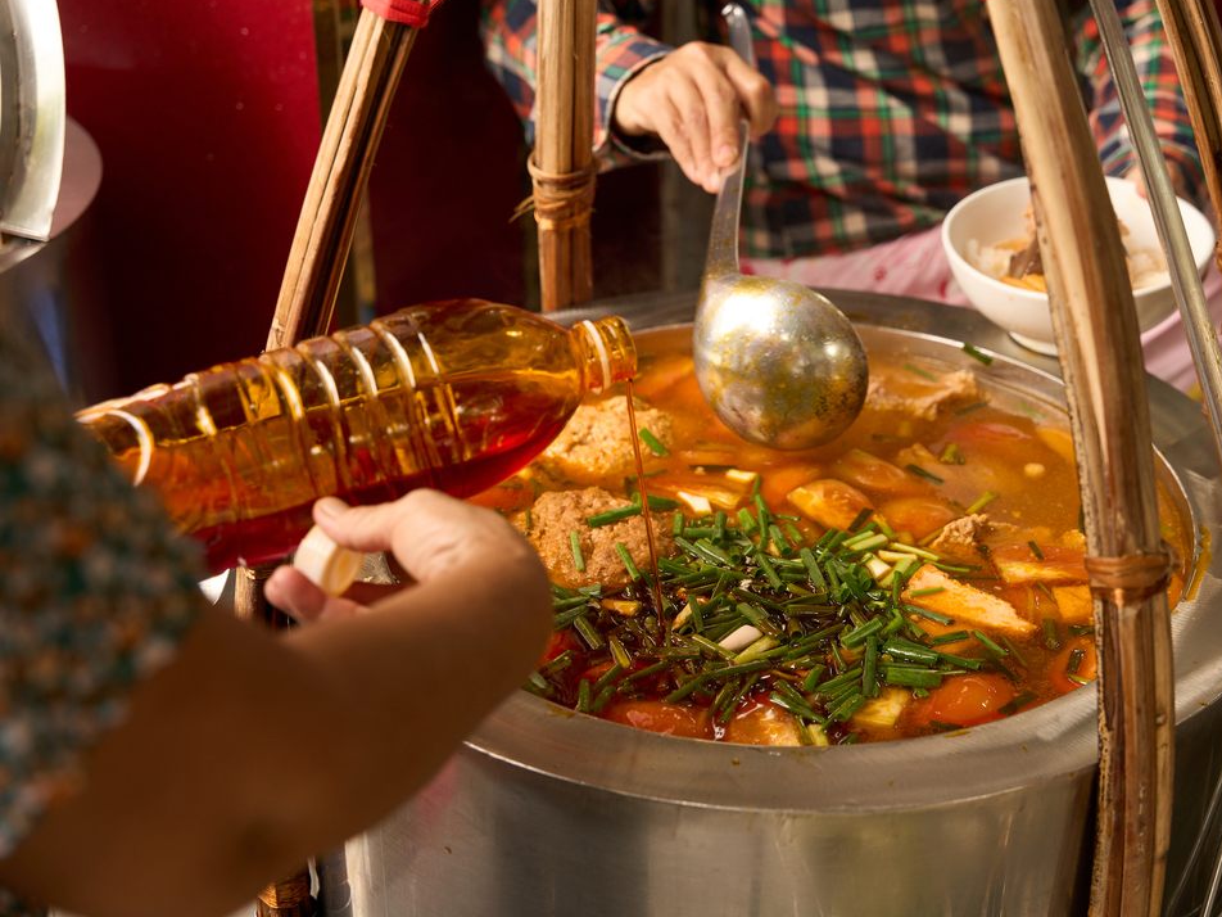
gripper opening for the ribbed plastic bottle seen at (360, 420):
68 mm
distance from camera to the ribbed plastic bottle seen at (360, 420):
917 mm
